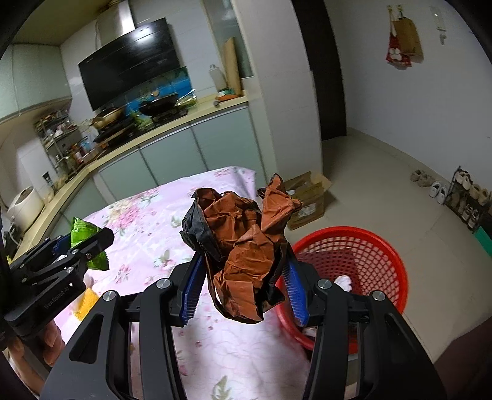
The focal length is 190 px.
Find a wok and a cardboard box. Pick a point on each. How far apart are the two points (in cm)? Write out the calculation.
Wok: pixel (154, 107), depth ≈ 106.0 cm
Cardboard box: pixel (308, 186), depth ≈ 105.2 cm
Difference in the image plane ≈ 112.0 cm
Depth difference = 106.0 − 105.2 = 0.8 cm
Distance = √(difference in the image plane² + depth difference²) = √(112.0² + 0.8²) = 112.0 cm
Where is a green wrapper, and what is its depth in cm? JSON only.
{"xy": [82, 230], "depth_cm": 13.0}
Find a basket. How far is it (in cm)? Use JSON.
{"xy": [357, 253], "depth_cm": 29.0}
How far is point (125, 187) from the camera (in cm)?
113.7
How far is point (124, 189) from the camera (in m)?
1.142
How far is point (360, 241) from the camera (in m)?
0.275
